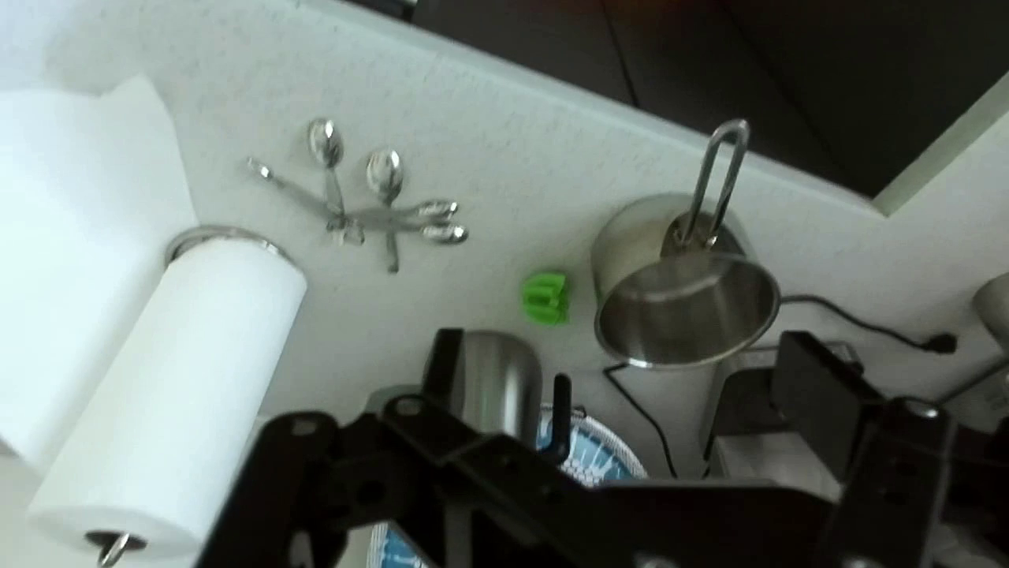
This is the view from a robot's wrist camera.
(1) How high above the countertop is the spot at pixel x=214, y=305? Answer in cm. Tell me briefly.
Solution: Its height is 9.2 cm.
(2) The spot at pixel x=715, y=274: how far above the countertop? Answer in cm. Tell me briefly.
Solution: It's 2.2 cm up.
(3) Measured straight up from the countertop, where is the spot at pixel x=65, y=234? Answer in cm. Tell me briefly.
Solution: Its height is 5.7 cm.
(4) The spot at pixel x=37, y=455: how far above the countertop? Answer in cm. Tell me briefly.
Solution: It's 22.5 cm up.
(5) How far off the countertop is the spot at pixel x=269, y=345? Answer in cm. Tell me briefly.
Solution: Its height is 9.8 cm.
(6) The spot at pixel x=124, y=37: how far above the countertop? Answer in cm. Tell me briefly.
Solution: Its height is 0.0 cm.
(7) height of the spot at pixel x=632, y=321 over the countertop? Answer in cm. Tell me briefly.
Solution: It's 5.3 cm up.
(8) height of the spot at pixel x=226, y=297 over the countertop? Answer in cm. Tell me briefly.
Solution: It's 7.9 cm up.
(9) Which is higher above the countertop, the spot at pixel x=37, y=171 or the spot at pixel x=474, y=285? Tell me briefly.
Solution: The spot at pixel x=37, y=171 is higher.
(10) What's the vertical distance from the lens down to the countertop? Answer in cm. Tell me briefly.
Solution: The camera is at 45.0 cm.
